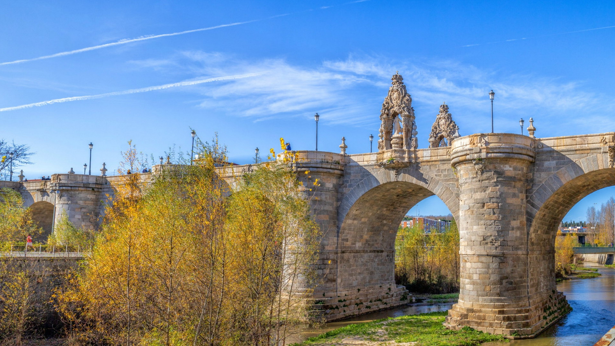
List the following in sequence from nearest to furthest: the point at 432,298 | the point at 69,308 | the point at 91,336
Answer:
the point at 91,336
the point at 69,308
the point at 432,298

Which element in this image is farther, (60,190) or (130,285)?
(60,190)

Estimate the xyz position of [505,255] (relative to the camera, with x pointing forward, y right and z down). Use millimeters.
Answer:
(19100, 8112, 3365)

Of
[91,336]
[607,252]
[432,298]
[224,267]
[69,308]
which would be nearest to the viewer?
[224,267]

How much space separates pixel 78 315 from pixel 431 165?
57.3ft

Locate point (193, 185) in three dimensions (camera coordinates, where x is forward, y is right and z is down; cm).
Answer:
(1510, -344, 39)

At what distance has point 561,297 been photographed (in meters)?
24.4

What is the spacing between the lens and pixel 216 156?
13.6 metres

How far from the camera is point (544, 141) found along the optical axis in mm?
20019

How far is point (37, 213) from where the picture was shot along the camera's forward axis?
43179 millimetres

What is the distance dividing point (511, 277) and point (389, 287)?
10.9 meters

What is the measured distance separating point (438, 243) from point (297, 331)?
82.5ft

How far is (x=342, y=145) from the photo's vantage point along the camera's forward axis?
25976mm

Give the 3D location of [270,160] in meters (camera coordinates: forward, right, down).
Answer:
(15.83, -1.17, -0.38)

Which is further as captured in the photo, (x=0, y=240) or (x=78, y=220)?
(x=78, y=220)

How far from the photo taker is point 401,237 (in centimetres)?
3955

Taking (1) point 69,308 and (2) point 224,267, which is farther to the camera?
(1) point 69,308

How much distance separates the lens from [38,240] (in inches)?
1745

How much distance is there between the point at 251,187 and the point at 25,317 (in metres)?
11.3

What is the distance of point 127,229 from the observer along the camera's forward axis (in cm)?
1572

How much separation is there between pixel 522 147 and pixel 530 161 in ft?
3.00

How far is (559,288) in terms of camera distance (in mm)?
35534

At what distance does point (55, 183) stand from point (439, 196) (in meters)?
28.5
